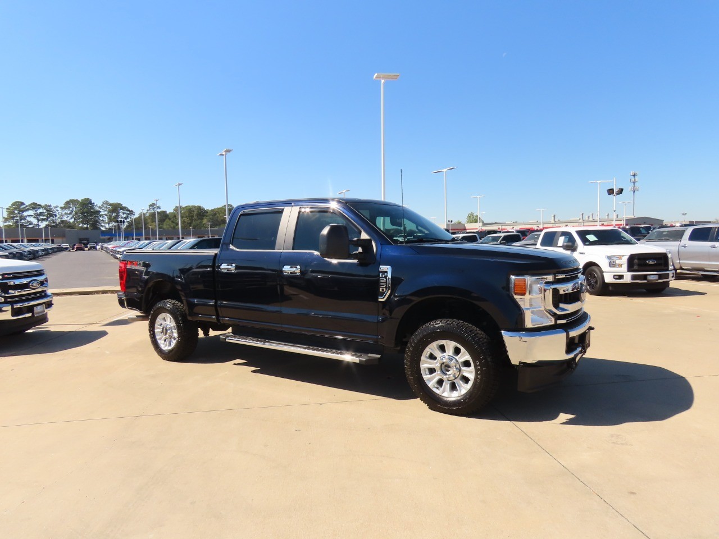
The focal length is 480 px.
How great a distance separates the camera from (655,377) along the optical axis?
201 inches

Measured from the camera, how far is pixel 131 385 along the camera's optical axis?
527 centimetres

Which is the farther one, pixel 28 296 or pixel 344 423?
pixel 28 296

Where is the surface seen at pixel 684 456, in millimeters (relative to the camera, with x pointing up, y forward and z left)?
(-1321, 3371, -2299)

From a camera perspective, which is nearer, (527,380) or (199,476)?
(199,476)

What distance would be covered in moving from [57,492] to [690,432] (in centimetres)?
461

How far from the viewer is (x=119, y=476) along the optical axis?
10.7ft

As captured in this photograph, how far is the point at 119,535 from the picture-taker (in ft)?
8.66

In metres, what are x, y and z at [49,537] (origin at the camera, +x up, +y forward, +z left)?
(-1.48, 2.63, 1.71)

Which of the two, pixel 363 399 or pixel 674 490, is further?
pixel 363 399

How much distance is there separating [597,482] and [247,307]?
3.84 m

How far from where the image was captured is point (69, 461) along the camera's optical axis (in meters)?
3.50

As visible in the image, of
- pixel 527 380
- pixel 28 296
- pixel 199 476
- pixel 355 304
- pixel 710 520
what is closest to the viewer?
pixel 710 520

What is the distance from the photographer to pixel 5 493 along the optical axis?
3.08 metres

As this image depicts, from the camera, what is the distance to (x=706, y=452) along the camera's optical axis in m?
3.42

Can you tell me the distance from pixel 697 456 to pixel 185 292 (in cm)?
544

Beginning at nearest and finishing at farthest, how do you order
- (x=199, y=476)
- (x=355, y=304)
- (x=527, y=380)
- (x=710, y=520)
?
(x=710, y=520) < (x=199, y=476) < (x=527, y=380) < (x=355, y=304)

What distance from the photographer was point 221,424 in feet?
13.5

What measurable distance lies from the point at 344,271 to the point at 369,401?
1.29 metres

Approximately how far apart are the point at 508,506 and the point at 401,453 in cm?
89

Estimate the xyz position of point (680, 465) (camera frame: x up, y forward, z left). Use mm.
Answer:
(-1337, 3254, -2192)

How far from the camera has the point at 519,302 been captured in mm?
3900

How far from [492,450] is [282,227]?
3.20 meters
